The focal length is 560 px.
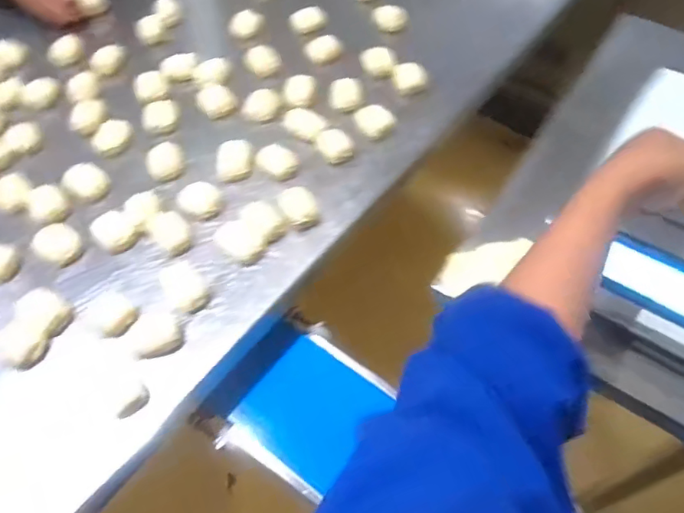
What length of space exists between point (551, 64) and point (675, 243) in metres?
1.060

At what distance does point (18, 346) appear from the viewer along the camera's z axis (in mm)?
659

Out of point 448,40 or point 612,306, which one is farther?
point 448,40

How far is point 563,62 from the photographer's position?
1.426 m

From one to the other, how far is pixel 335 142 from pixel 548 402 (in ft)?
1.899

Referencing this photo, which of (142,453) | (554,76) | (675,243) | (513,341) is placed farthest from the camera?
(554,76)

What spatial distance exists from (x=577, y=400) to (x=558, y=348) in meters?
0.031

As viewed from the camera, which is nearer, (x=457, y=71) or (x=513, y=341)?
(x=513, y=341)

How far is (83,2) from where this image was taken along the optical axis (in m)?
1.009

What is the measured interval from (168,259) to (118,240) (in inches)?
2.88

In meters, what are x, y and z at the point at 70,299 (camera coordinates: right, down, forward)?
(-0.343, 0.055, 0.703)

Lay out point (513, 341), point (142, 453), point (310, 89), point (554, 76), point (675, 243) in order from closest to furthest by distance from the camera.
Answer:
1. point (513, 341)
2. point (675, 243)
3. point (142, 453)
4. point (310, 89)
5. point (554, 76)

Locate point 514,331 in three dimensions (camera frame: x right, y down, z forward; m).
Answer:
(0.105, 0.046, 0.339)

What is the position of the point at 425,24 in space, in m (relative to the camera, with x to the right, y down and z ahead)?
(0.221, -0.613, 1.468)

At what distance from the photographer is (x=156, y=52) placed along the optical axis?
1.027 meters

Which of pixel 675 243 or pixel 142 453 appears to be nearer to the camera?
pixel 675 243

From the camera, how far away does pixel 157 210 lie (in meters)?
0.766

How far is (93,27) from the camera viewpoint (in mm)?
1071

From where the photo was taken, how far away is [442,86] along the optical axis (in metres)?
1.545

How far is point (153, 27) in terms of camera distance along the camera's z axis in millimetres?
989

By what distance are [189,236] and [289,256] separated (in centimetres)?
13.8

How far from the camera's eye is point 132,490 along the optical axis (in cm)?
132.2

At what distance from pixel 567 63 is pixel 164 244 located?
116.3 centimetres
